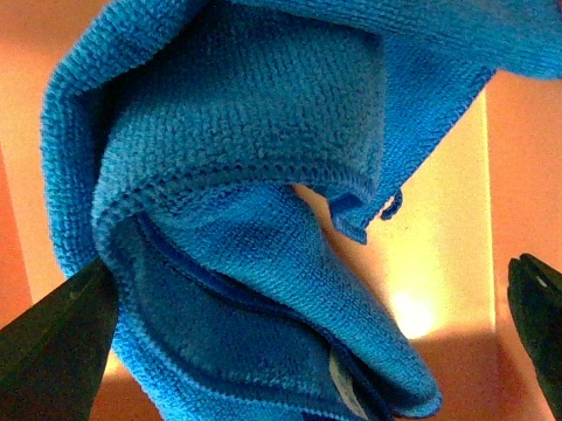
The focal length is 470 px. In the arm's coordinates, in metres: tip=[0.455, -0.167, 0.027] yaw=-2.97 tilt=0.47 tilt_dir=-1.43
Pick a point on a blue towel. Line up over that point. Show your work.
Blue towel: at (281, 145)
Going straight down, the gripper lands at: (286, 217)
Error right in the picture ≈ -0.007 m
Error up in the picture ≈ 0.027 m
Picture right, in the arm's axes = (cos(yaw), sin(yaw)) = (cos(-2.97), sin(-2.97)) = (-0.985, -0.171)
Picture up, in the arm's axes = (-sin(yaw), cos(yaw)) = (0.171, -0.985)
Move = error right * picture right + error up * picture up = -0.007 * (-0.985, -0.171) + 0.027 * (0.171, -0.985) = (0.012, -0.025) m
Target = tip + move = (0.455, -0.167) + (0.012, -0.025) = (0.467, -0.192) m
Distance to move = sqrt(0.012^2 + (-0.025)^2) = 0.028 m
Already lined up (within 0.02 m)? 0.028 >= 0.02, so no
